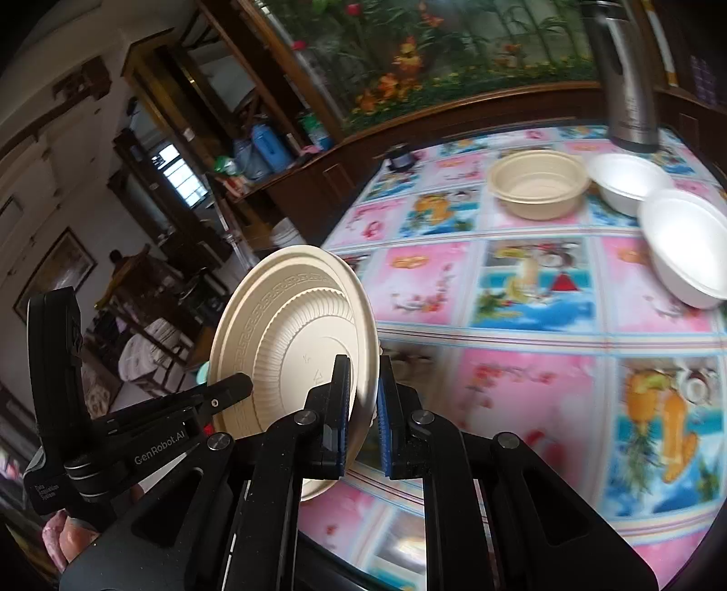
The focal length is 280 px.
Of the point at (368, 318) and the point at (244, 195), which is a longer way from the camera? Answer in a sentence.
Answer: Checking the point at (368, 318) against the point at (244, 195), the farther from the camera turns out to be the point at (244, 195).
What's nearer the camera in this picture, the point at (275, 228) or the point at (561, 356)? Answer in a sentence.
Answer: Between the point at (561, 356) and the point at (275, 228), the nearer to the camera turns out to be the point at (561, 356).
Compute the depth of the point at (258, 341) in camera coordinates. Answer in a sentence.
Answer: In this image, the depth of the point at (258, 341) is roughly 19.0 centimeters.
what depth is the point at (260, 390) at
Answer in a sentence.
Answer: The distance from the camera to the point at (260, 390) is 18.3 centimeters.
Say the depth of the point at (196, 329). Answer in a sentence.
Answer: The estimated depth of the point at (196, 329) from the camera is 118.7 centimeters.
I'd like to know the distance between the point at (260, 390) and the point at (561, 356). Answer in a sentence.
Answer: Between the point at (260, 390) and the point at (561, 356), the distance is 23.5 centimeters.
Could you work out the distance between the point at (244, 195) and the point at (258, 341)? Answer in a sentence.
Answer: Measured point to point, the point at (244, 195) and the point at (258, 341) are 197.4 centimeters apart.
